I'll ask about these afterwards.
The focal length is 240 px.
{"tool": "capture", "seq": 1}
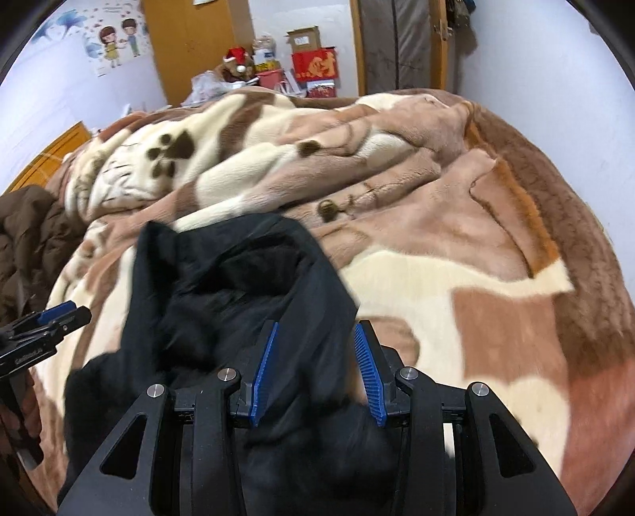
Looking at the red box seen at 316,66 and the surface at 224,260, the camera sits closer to the surface at 224,260.
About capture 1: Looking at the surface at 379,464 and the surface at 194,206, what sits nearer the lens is the surface at 379,464.
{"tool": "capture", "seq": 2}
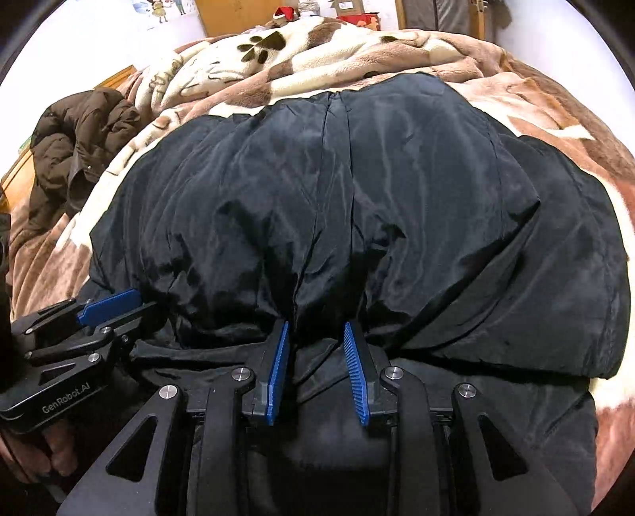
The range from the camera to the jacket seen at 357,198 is 0.107 meters.
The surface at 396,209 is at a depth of 0.102 meters.
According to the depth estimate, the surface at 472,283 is 0.089 meters from the camera.
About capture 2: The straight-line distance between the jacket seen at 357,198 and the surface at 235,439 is 0.103 meters.
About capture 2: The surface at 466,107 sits 0.103 meters from the camera.
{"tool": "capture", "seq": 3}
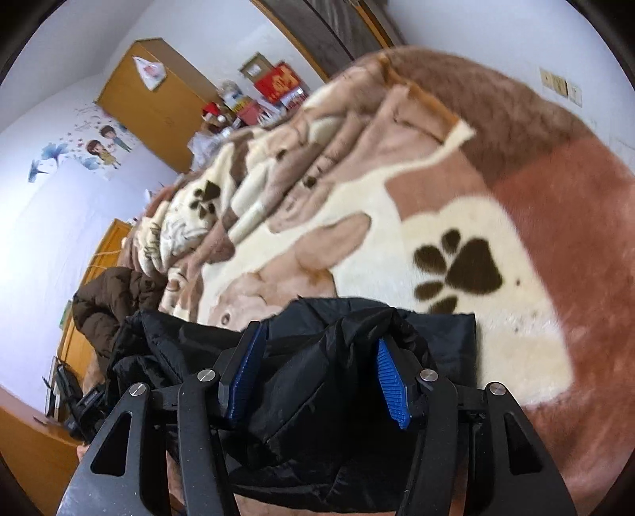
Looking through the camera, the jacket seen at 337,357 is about 0.089 meters away.
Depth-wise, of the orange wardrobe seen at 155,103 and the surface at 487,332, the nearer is the surface at 487,332.
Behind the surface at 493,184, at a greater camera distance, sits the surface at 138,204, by 1.421 meters.
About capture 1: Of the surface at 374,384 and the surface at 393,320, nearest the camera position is the surface at 374,384.
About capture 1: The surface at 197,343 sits 0.196 meters from the camera.
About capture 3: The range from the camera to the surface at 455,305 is 0.242 meters.
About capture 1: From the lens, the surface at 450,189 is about 0.357 meters away.
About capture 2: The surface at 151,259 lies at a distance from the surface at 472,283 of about 0.176 meters.
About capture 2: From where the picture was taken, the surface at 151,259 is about 0.129 meters away.
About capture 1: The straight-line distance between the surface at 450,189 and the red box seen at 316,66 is 2.138 meters.
